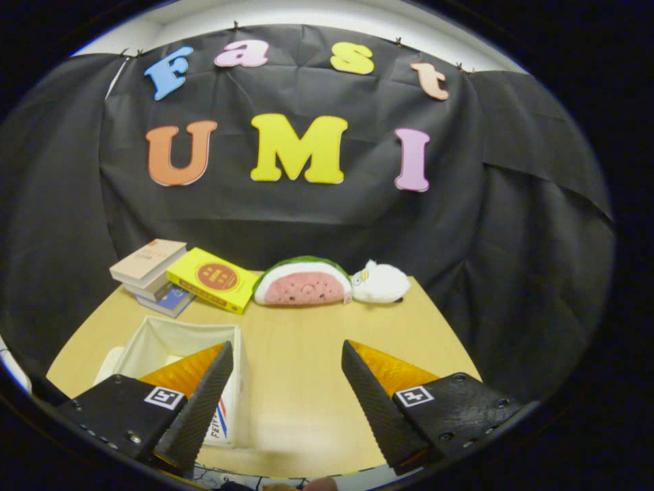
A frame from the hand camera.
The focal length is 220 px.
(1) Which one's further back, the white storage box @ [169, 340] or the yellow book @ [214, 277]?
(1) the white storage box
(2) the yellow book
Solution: (2)
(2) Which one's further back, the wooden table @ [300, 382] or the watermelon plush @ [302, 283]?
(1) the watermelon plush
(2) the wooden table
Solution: (1)
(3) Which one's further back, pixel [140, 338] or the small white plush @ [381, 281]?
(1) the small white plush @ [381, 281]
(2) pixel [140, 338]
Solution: (1)
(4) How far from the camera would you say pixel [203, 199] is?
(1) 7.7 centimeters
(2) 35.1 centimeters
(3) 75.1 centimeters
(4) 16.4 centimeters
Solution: (3)
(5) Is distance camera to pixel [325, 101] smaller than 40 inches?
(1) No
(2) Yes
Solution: (2)
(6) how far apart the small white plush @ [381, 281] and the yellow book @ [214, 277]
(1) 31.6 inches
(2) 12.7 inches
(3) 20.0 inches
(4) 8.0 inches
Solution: (3)
